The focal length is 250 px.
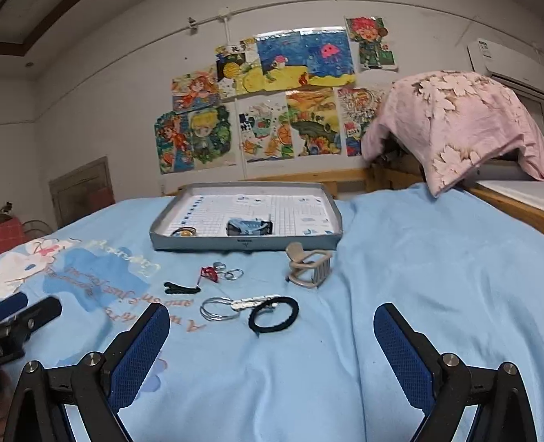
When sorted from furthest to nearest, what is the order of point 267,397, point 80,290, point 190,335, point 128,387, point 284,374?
point 80,290 → point 190,335 → point 284,374 → point 267,397 → point 128,387

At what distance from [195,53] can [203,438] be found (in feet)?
5.347

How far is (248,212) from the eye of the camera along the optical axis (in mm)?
540

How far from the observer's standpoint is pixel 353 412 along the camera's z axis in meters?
0.127

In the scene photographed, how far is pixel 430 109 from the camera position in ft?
1.611

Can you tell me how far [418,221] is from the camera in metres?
0.362

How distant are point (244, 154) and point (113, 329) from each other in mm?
1198

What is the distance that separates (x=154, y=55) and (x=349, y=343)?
1774 mm

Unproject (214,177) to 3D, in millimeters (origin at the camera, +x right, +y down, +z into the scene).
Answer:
(-325, -247, 1389)

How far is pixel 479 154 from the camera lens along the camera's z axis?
0.399 m

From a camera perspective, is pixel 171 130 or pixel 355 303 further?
pixel 171 130

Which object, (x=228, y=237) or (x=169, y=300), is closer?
(x=169, y=300)

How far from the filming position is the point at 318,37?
1088 millimetres

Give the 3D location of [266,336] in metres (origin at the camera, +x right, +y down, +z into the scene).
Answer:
(-0.005, 0.107, 0.218)

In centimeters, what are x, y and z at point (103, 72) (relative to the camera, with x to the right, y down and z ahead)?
(-123.8, -112.2, 130.5)

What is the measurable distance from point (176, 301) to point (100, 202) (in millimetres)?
1772

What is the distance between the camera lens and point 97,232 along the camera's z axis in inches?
18.20

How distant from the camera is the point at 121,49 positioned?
4.073 ft

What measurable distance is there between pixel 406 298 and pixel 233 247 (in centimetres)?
28.4

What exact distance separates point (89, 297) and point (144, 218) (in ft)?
0.896

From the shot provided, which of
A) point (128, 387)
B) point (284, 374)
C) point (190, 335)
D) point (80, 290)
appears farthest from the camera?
point (80, 290)

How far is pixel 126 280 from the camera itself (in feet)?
1.113

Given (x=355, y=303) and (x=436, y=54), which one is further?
(x=436, y=54)
